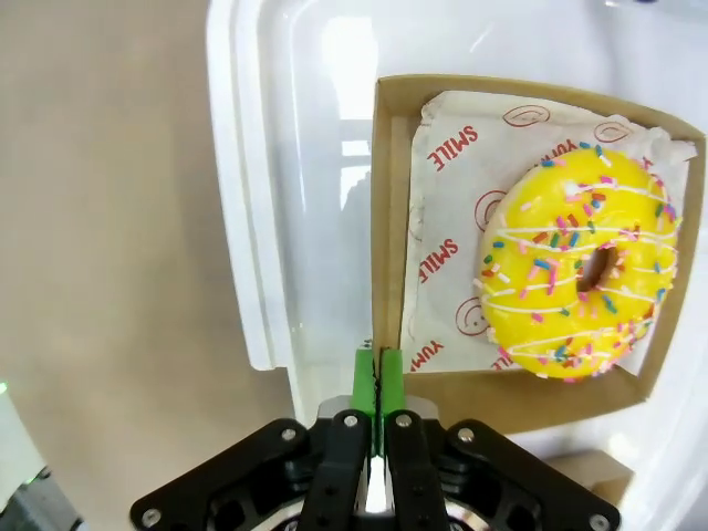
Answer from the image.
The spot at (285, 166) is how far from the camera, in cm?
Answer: Somewhere near 15.1 cm.
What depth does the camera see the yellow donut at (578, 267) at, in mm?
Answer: Roughly 131 mm from the viewpoint.
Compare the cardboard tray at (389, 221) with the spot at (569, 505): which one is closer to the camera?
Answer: The spot at (569, 505) is closest.
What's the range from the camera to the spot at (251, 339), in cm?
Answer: The spot at (251, 339) sits about 15.9 cm away.
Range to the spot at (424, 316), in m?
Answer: Roughly 0.172 m from the viewpoint.
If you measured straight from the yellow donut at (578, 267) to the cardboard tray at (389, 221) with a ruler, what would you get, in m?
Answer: Close to 0.074 m.
